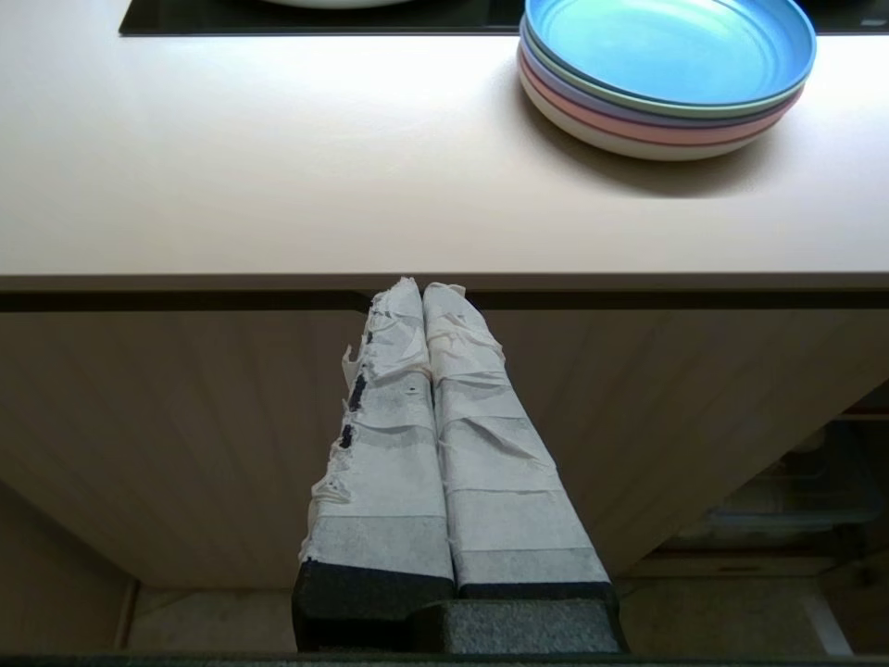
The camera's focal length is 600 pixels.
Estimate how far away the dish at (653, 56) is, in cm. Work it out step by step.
Real size ≈ 18.1 cm
Opposite edges: (550, 56), (814, 56)
Size in pixels = 814 − 550 = 264 px
Depth = focal length × real size ÷ size in pixels = 600 × 18.1 ÷ 264 = 41.1 cm
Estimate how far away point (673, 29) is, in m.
0.471
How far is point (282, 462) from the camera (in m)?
0.613
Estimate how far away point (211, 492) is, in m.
0.687
